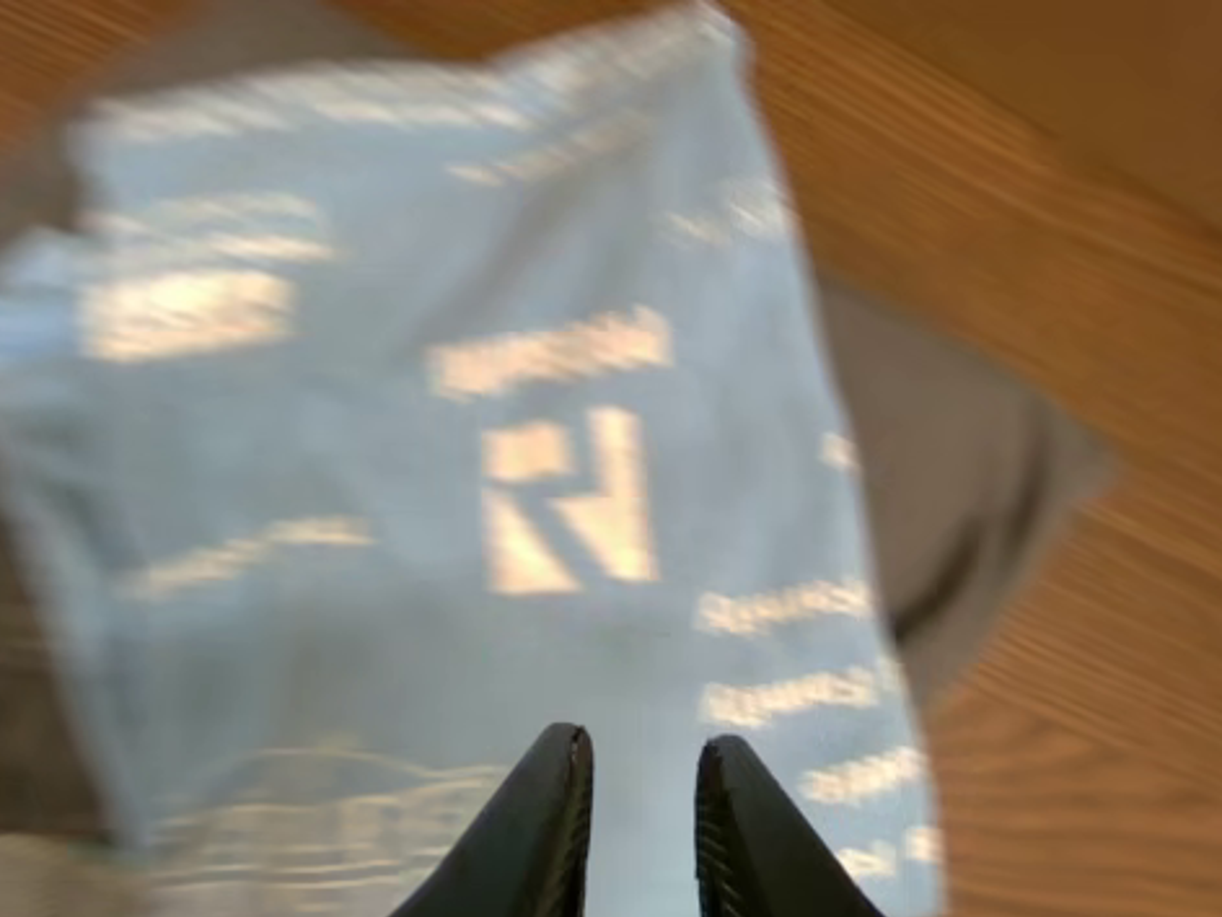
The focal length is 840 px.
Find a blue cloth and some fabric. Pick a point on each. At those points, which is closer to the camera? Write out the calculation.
Blue cloth: pixel (397, 405), depth: about 21.9 cm
Fabric: pixel (985, 464), depth: about 25.6 cm
Compare the depths: 21.9 < 25.6
Answer: blue cloth
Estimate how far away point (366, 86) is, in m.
0.232
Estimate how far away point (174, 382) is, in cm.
20.7
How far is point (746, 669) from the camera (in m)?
0.223
